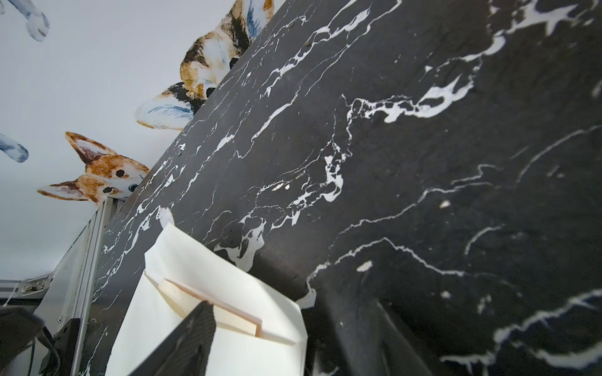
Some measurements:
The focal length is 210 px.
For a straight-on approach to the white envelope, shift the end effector 1.5 cm to the left and 4.0 cm down.
